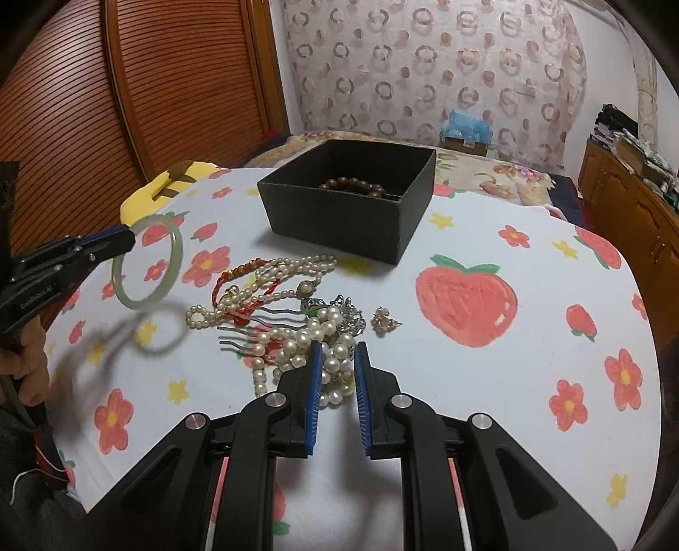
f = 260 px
1. Now find how far the surface at <482, 394> is from the black open box seen at <340, 221>. Give it in centimetres.
15.5 cm
2. Tell me which of the surface at <160, 200> and the black open box seen at <340, 221> is more distant from the lens.
the surface at <160, 200>
3. Looking at this photo, what's the depth of the metal hair comb seen at <237, 330> (centimetres)?
17.5 cm
4. How far is the surface at <205, 114> beyond the small earring seen at <384, 320> as seen from the camera (centimetres)?
64.9 cm
5. How far is the surface at <453, 163> from where the picture was taken (centimetres)?
100.4 cm
